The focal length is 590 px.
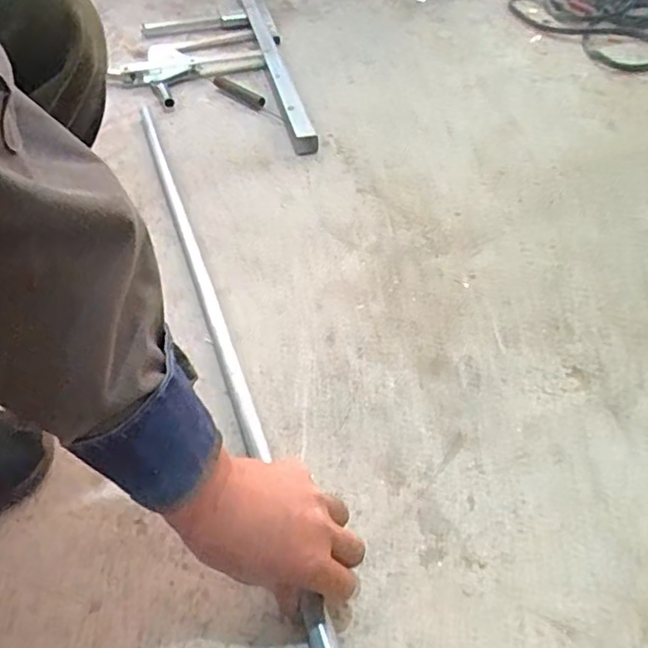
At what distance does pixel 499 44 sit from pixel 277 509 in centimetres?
114.0

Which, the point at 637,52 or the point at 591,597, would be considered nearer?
the point at 591,597

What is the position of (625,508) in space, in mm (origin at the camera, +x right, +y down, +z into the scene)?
(247, 151, 499)

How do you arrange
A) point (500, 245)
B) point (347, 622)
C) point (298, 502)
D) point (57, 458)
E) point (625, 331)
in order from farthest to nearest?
point (500, 245) → point (625, 331) → point (57, 458) → point (347, 622) → point (298, 502)

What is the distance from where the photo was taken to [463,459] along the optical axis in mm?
540

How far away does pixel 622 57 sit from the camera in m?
1.081

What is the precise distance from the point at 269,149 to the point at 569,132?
49.5 cm

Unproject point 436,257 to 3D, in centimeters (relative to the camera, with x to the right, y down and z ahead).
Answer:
(14.0, -8.4, 73.2)

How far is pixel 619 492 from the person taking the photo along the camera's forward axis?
50.8cm

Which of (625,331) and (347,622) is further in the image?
(625,331)

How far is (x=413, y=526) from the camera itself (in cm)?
50.0

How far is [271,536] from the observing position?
37.9 cm

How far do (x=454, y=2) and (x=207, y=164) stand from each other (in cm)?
85.1

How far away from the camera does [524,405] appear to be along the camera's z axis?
22.67 inches

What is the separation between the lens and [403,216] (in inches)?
31.46

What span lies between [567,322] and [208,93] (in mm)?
784

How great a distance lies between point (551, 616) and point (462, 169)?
625 millimetres

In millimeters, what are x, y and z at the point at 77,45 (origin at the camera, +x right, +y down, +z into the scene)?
(-146, -166, 337)

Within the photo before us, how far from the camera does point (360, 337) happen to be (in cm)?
64.5

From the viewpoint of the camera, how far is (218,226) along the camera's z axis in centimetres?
81.0

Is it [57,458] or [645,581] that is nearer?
[645,581]

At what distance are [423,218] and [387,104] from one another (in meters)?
0.370

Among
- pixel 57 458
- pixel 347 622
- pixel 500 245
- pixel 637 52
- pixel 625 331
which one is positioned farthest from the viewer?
pixel 637 52
